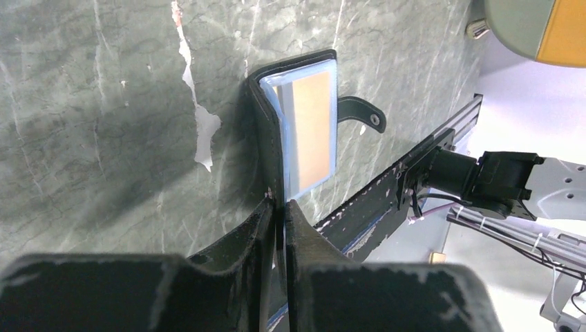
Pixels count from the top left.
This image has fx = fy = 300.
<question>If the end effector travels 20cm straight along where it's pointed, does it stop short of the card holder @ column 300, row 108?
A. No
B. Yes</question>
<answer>A</answer>
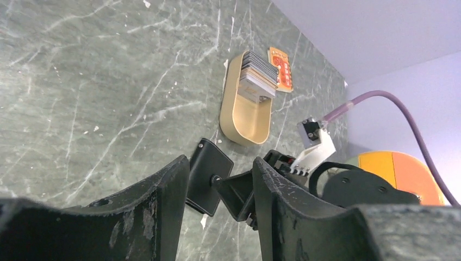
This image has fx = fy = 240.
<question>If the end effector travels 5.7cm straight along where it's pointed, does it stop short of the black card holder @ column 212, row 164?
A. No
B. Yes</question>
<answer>B</answer>
